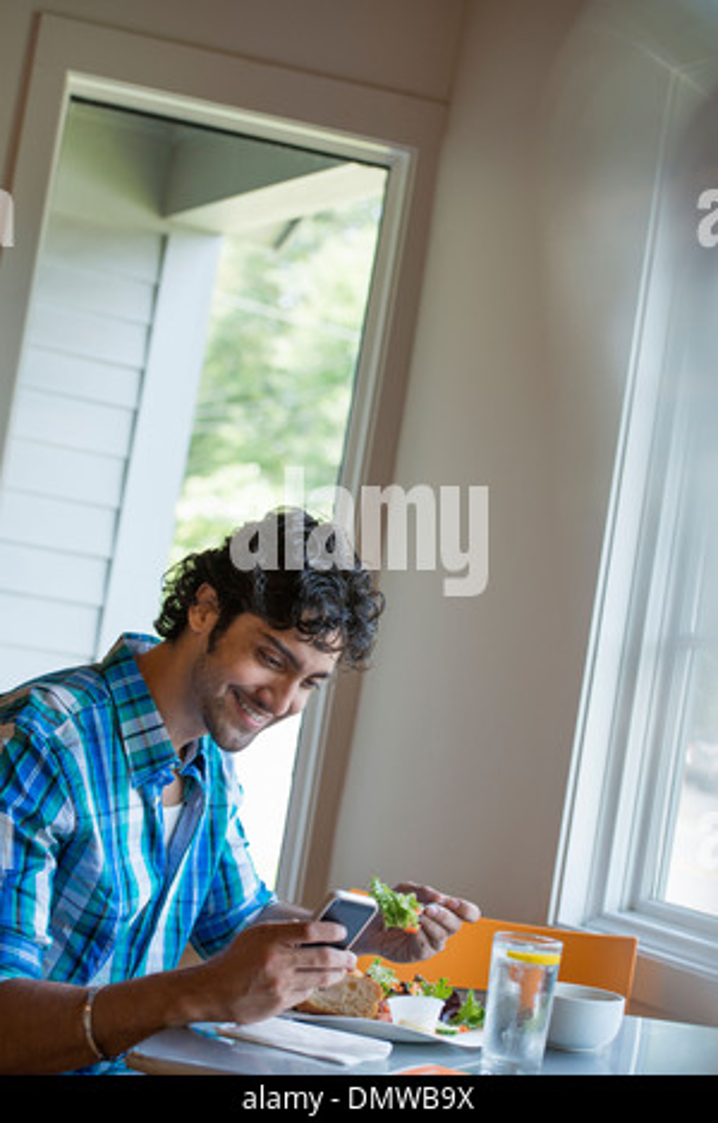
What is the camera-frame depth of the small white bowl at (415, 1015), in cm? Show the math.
Edge pixels: (387, 1002), (444, 1002)
Real size parallel to the image plane: about 6.5 cm
Apparent size = 444 - 387 = 57 px
Focal length: about 1410 px
Distance = focal length * real size / apparent size = 1410 * 6.5 / 57 = 160.8 cm
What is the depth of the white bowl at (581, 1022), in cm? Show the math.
Edge pixels: (550, 1015), (621, 1026)
Real size parallel to the image plane: about 7.9 cm
Apparent size = sqrt((621 - 550)^2 + (1026 - 1015)^2) = 72 px
Distance = focal length * real size / apparent size = 1410 * 7.9 / 72 = 154.7 cm
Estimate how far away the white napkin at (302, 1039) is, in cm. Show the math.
Edge pixels: (222, 1024), (379, 1061)
Real size parallel to the image plane: about 16.5 cm
Apparent size = sqrt((379 - 222)^2 + (1061 - 1024)^2) = 161 px
Distance = focal length * real size / apparent size = 1410 * 16.5 / 161 = 144.5 cm
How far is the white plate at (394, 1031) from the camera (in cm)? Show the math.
Edge pixels: (284, 1017), (482, 1037)
Real size parallel to the image plane: about 21.5 cm
Apparent size = sqrt((482 - 284)^2 + (1037 - 1017)^2) = 199 px
Distance = focal length * real size / apparent size = 1410 * 21.5 / 199 = 152.3 cm
